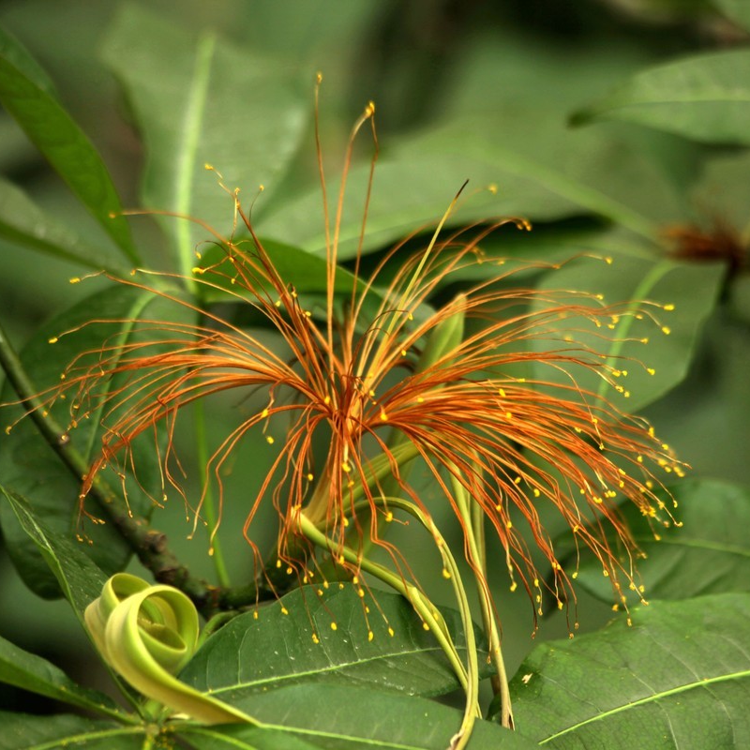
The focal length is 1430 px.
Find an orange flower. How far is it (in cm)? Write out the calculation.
Pixel: (395, 402)
Edges: (80, 358), (679, 466)
Apparent span = √((679 - 80)² + (466 - 358)²) = 609 px
Actual span ≈ 11.0 cm
Depth = focal length · actual span / apparent span = 1430 · 11.0 / 609 = 25.8 cm
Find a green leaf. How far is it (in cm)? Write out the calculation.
Pixel: (494, 182)
Edges: (258, 226), (680, 145)
Apparent span = √((680 - 258)² + (226 - 145)²) = 430 px
Actual span ≈ 10.4 cm
Depth = focal length · actual span / apparent span = 1430 · 10.4 / 430 = 34.6 cm
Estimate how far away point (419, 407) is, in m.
0.25
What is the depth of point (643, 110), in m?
0.31
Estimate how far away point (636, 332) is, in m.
0.28
